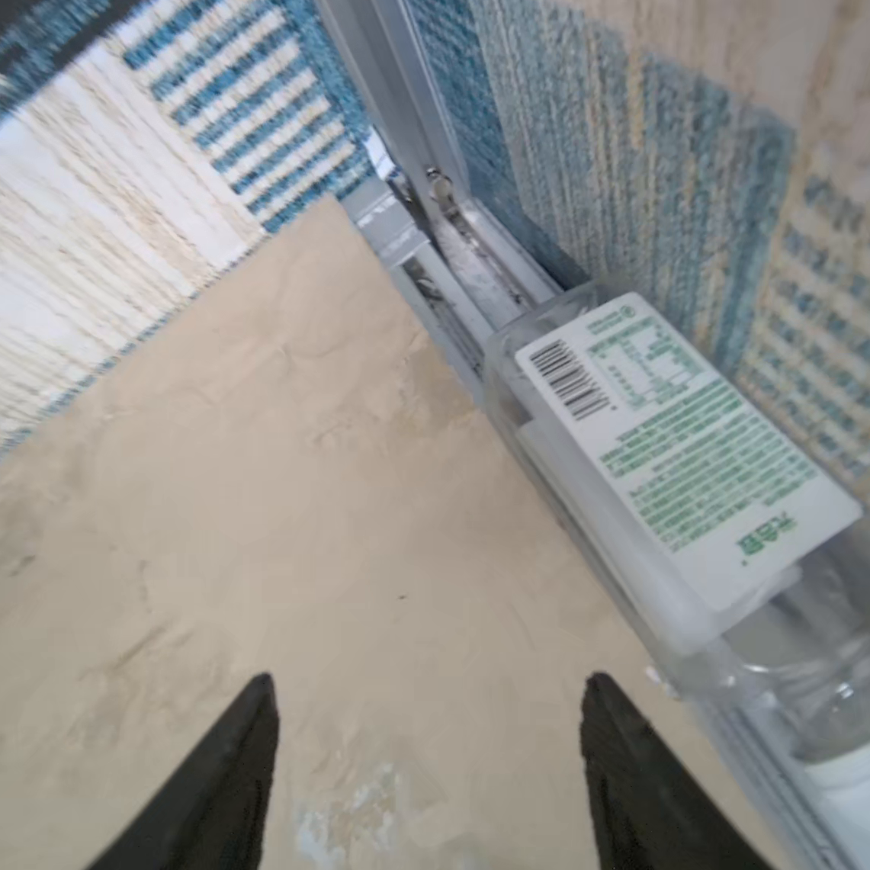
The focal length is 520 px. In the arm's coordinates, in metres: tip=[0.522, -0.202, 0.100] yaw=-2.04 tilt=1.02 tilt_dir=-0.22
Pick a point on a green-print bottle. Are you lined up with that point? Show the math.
Green-print bottle: at (681, 459)
Where the gripper would land if lowered straight down: (521, 717)
Offset right in the image: about 0.058 m
Offset up in the image: about 0.062 m
Image right, in the arm's axes = (cos(yaw), sin(yaw)) = (cos(-2.04), sin(-2.04)) = (-0.452, -0.892)
Image up, in the arm's axes = (-sin(yaw), cos(yaw)) = (0.892, -0.452)
Move = offset right * image right + offset up * image up = 0.058 * (-0.452, -0.892) + 0.062 * (0.892, -0.452) = (0.029, -0.080) m
Target = tip + move = (0.522, -0.202) + (0.029, -0.080) = (0.551, -0.282) m
Length of the move = sqrt(0.029^2 + (-0.080)^2) = 0.085 m
Lined up (within 0.02 m)? 0.085 >= 0.02, so no
